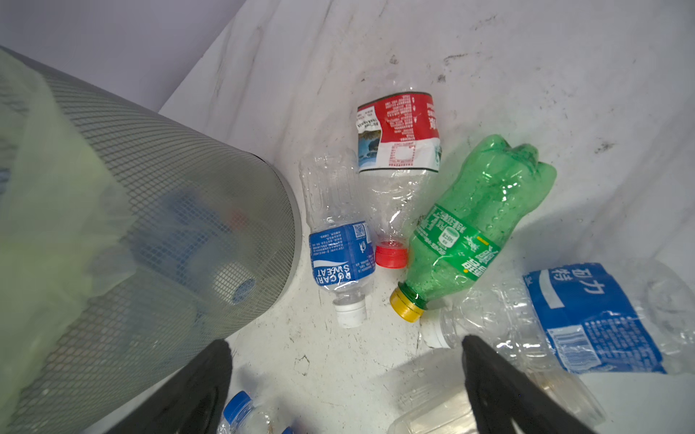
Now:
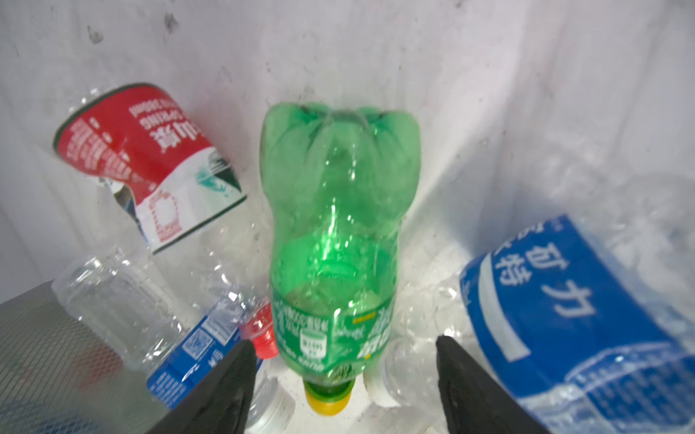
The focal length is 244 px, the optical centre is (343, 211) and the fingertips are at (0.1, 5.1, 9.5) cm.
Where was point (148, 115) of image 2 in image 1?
[430, 110]
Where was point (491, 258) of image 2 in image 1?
[550, 269]
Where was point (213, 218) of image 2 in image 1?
[430, 169]
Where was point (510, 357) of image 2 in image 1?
[552, 306]
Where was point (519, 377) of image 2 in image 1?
[553, 316]
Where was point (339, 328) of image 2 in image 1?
[469, 235]
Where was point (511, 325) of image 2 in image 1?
[557, 293]
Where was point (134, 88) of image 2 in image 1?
[429, 96]
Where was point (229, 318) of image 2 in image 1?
[379, 228]
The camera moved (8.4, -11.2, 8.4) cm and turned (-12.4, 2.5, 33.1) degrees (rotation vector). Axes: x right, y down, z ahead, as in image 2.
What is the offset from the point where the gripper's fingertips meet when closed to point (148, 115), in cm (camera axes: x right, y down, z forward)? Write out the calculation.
Match in image 1: (430, 110)
Lens distortion: small
Corrected for the turn = (430, 110) rotated by (12.4, -2.5, -33.1) degrees = (336, 11)
Shift in x = 336 - 148 = 188 px
Pixels from centre = 336 - 343 = -7 px
Depth = (focal length · move right - pixels from centre · move ahead) / shift = (244 · 8.4 - (-7) · 8.4) / 188 = (2049.6 - (-58.8)) / 188 = 2108.4 / 188 = 11.2 cm
Right of the camera ≈ -9.0 cm
Down from the camera ≈ -4.1 cm
From the fingertips = (right, down, depth) - fingertips = (-9.0, -4.1, 11.2) - (0.1, 5.1, 9.5) = (-9.1, -9.2, 1.7) cm
Between the fingers? no
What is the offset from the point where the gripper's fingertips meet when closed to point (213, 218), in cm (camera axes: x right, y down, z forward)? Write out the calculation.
Match in image 1: (430, 169)
Lens distortion: small
Corrected for the turn = (430, 169) rotated by (12.4, -2.5, -33.1) degrees = (370, 73)
Shift in x = 370 - 213 = 157 px
Pixels from centre = 370 - 343 = 27 px
Depth = (focal length · move right - pixels from centre · move ahead) / shift = (244 · 8.4 - 27 · 8.4) / 157 = (2049.6 - 226.8) / 157 = 1822.8 / 157 = 11.6 cm
Right of the camera = (x - centre x) · depth / focal length = (213 - 343) · 11.6 / 244 = -6.2 cm
Down from the camera = (y - centre y) · depth / focal length = (218 - 211) · 11.6 / 244 = 0.3 cm
From the fingertips = (right, down, depth) - fingertips = (-6.2, 0.3, 11.6) - (0.1, 5.1, 9.5) = (-6.3, -4.8, 2.1) cm
Between the fingers? no
